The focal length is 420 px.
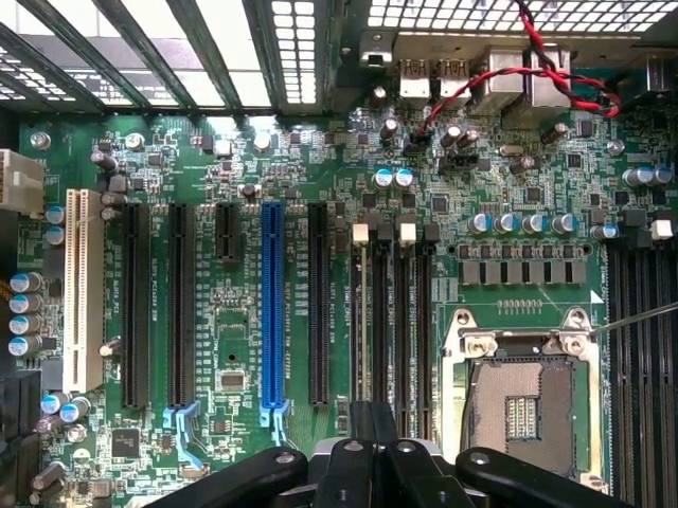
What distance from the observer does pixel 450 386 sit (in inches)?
7.63

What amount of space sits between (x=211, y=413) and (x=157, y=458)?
0.031 metres

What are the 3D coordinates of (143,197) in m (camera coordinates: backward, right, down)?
(-0.192, -0.090, -0.028)

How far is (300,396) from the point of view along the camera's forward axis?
19.2 centimetres

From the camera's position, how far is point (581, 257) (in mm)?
200

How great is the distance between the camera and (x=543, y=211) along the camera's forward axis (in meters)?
0.200

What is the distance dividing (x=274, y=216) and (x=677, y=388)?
0.684 feet

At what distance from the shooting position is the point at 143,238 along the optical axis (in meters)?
0.186

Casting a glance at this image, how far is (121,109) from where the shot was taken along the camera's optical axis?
189 mm

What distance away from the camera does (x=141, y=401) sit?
18.2 centimetres

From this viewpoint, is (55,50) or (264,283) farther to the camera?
(264,283)

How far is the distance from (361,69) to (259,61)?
5.7 centimetres

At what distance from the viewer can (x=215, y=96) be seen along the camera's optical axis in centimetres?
17.9

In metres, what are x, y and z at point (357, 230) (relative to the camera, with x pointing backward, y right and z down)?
(-0.176, 0.008, -0.012)

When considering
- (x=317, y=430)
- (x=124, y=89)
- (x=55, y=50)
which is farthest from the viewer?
(x=317, y=430)

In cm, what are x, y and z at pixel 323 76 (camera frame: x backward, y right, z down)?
(-16.0, -0.6, -7.0)

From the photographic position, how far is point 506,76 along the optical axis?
172mm

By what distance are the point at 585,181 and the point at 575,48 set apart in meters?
0.062

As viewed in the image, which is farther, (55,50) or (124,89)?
(124,89)

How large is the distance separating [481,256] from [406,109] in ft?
0.257

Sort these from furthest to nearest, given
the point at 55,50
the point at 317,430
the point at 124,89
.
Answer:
the point at 317,430 → the point at 124,89 → the point at 55,50

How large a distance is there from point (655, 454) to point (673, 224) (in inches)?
4.32
